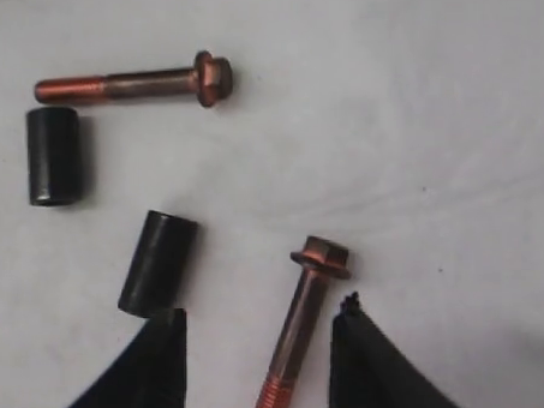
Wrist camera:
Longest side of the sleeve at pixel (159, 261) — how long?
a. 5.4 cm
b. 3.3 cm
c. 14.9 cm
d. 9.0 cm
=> b. 3.3 cm
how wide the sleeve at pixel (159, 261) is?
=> 1.8 cm
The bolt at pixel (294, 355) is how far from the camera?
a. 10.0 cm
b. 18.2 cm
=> b. 18.2 cm
